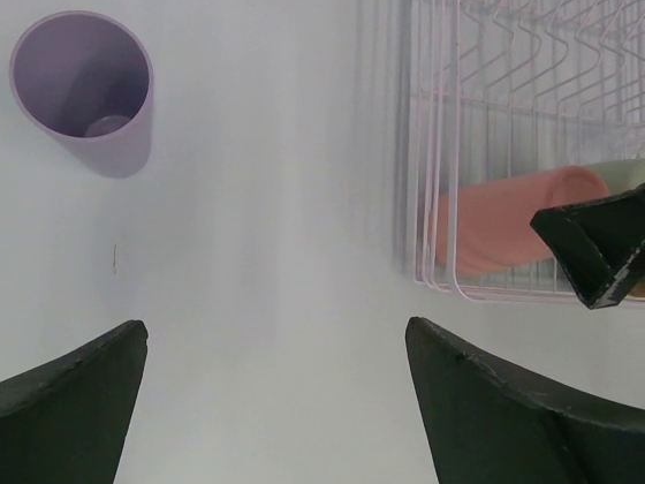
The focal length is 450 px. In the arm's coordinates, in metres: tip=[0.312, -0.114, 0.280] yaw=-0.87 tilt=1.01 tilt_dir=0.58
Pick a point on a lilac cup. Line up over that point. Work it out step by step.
Lilac cup: pixel (83, 88)
Where the gripper would land: (224, 328)
Gap right in the picture: about -0.116 m
Gap up in the picture: about 0.188 m
Picture right, in the arm's axes = (cos(yaw), sin(yaw)) = (cos(-0.87), sin(-0.87)) = (0.645, -0.764)
Picture up, in the arm's axes = (-sin(yaw), cos(yaw)) = (0.764, 0.645)
Move = gap right * picture right + gap up * picture up = -0.116 * (0.645, -0.764) + 0.188 * (0.764, 0.645) = (0.069, 0.210) m
Target = tip + move = (0.312, -0.114) + (0.069, 0.210) = (0.381, 0.096) m
Length of the move = sqrt(0.069^2 + 0.210^2) = 0.221 m
Lined up before moving (within 0.02 m)? 0.221 >= 0.02, so no
